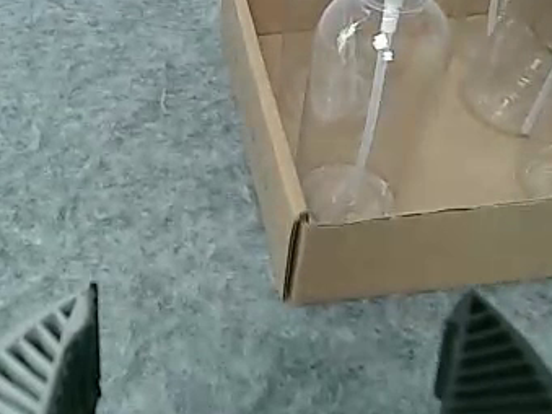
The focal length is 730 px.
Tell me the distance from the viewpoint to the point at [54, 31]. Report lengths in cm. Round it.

about 33 centimetres

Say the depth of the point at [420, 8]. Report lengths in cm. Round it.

about 22 centimetres

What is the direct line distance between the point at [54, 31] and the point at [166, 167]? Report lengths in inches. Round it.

about 4 inches

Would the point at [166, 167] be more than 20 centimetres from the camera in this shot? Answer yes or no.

yes

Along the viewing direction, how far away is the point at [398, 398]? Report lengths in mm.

about 230 millimetres

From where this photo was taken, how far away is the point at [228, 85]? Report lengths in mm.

about 313 millimetres

